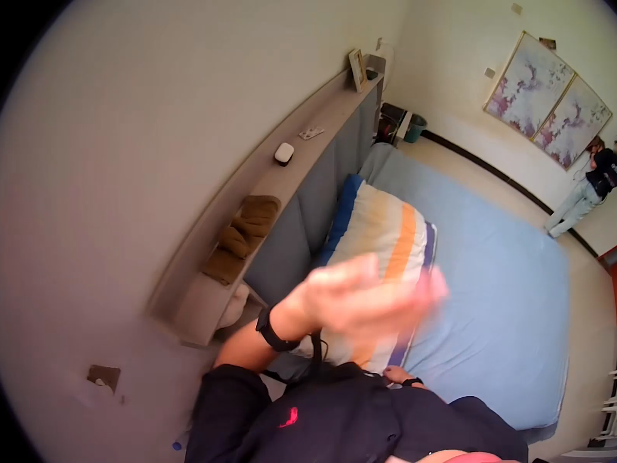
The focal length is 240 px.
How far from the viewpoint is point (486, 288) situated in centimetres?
100.3

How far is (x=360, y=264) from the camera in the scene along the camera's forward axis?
159 mm

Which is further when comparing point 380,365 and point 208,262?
point 380,365

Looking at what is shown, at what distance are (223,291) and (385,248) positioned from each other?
0.639m

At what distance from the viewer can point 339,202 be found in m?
1.008

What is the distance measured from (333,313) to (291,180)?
530 millimetres

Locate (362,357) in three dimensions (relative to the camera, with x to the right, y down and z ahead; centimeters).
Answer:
(17.6, 43.0, 71.3)

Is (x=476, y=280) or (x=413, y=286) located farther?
(x=476, y=280)

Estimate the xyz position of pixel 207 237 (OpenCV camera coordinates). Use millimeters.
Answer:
(-234, 12, 514)

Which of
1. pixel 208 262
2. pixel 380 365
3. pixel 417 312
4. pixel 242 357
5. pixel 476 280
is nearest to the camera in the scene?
pixel 242 357

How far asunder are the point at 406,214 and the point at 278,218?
65.0 centimetres

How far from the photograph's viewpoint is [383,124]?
1531 millimetres

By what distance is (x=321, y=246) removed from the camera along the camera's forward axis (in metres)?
1.034

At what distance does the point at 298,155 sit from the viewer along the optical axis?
0.712 m

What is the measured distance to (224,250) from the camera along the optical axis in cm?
54.3

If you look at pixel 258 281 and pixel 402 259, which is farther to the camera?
pixel 402 259

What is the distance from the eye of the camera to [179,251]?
44.2cm

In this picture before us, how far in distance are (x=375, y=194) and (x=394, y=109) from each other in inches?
42.08

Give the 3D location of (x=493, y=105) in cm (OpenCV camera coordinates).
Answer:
(158.3, -118.5, 141.0)

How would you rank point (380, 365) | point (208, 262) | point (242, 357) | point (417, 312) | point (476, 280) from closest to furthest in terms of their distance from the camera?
point (242, 357) → point (208, 262) → point (380, 365) → point (417, 312) → point (476, 280)

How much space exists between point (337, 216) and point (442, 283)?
58.1cm

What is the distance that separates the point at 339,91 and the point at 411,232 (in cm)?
70.1

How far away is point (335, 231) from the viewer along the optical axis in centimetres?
100.0
